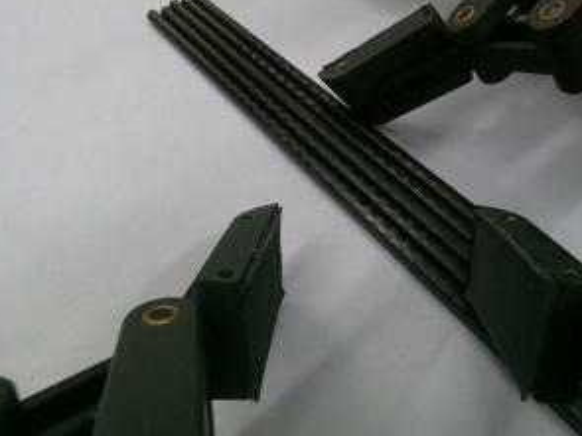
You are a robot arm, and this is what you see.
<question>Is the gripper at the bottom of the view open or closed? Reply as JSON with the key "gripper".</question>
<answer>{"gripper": "open"}</answer>
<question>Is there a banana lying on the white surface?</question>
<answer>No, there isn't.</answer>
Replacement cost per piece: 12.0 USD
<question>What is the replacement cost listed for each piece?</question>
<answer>12.0 USD</answer>
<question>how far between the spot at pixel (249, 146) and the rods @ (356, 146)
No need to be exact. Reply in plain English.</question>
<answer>The vector from the spot at pixel (249, 146) to the rods @ (356, 146) has a length of 34 mm.</answer>
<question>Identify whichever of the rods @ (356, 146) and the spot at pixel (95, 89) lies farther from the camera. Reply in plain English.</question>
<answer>Of the rods @ (356, 146) and the spot at pixel (95, 89), the more remote from the camera is the spot at pixel (95, 89).</answer>
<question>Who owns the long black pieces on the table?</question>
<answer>I can't tell who owns them from the photo.</answer>
